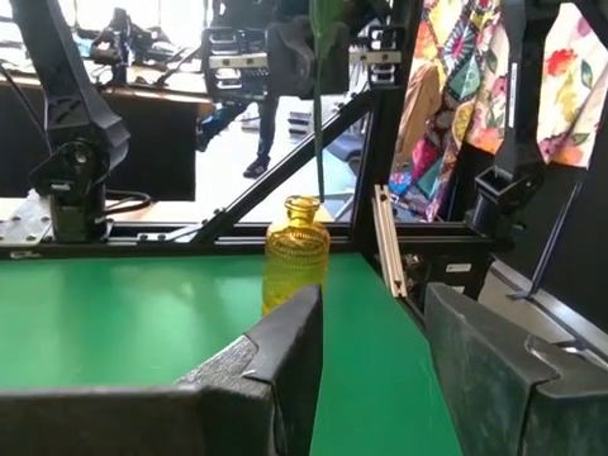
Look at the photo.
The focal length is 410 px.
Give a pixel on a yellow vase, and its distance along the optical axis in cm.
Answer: (295,253), 39.5 cm
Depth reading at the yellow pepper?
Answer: Not in view
